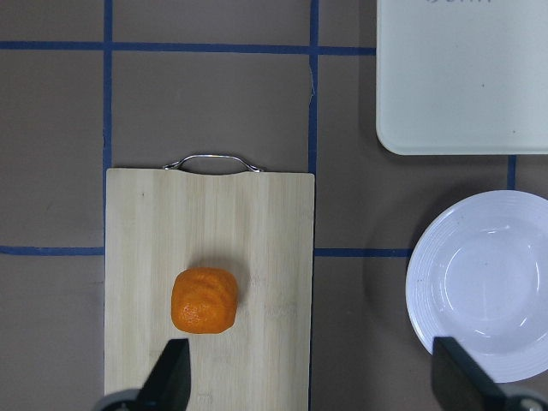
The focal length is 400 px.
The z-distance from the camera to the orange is 40.1 cm.
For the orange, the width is 7.0 cm.
